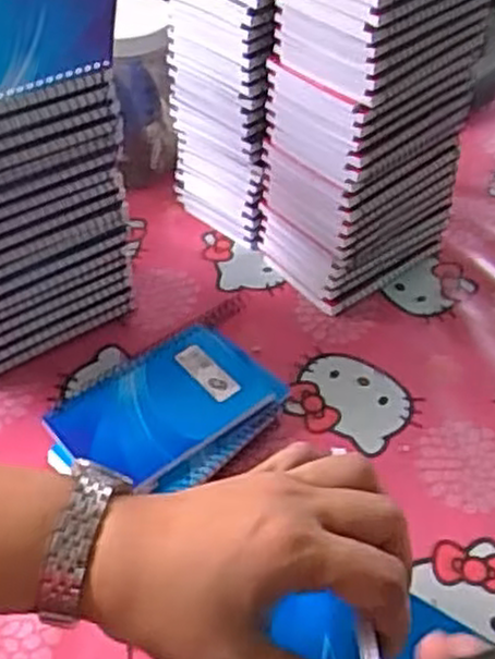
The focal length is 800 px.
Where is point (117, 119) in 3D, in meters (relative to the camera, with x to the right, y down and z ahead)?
(-0.083, -0.134, 0.494)

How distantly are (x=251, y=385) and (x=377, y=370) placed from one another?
0.315 feet

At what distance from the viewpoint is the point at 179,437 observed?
52.3cm

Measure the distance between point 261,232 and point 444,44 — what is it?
0.707ft

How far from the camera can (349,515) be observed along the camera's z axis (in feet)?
1.109

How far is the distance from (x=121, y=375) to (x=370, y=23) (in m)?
0.285

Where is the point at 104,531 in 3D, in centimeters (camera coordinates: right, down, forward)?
(-5.6, 7.7, 32.9)

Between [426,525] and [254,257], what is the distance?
0.839 feet

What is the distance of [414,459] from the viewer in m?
0.544

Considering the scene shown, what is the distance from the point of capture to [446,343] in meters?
0.612

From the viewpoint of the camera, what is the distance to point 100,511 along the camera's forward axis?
335mm

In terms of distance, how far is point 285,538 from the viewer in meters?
0.317

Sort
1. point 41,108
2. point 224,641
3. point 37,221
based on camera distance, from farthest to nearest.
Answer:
point 37,221
point 41,108
point 224,641

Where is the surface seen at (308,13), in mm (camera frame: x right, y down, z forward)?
(40, -206, 499)

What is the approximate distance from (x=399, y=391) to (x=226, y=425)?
0.418 ft

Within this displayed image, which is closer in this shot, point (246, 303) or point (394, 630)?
point (394, 630)

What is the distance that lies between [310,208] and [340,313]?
0.089 m

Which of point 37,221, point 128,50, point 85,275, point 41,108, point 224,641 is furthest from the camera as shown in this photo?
point 128,50

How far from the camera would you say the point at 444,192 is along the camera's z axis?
63.6 centimetres

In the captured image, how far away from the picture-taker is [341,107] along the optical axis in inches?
20.34

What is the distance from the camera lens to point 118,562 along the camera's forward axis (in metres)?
0.322

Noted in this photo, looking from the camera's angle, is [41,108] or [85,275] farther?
[85,275]
